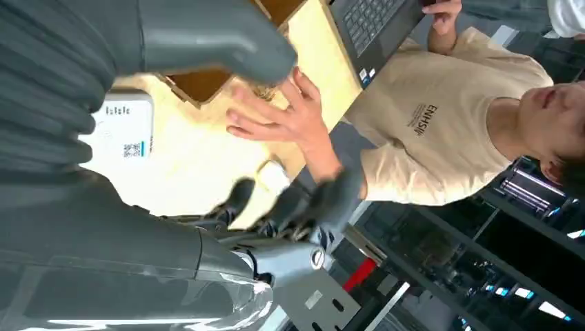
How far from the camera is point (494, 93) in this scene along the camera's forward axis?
0.673 meters

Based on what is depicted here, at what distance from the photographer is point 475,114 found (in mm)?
674

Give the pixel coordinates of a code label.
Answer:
(132, 149)

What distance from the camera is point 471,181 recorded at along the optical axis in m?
0.699

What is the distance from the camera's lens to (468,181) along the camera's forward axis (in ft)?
2.298

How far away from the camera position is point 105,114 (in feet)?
1.058

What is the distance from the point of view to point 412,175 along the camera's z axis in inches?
28.27

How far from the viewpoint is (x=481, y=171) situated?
687 millimetres

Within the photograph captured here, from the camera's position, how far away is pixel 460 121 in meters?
0.692
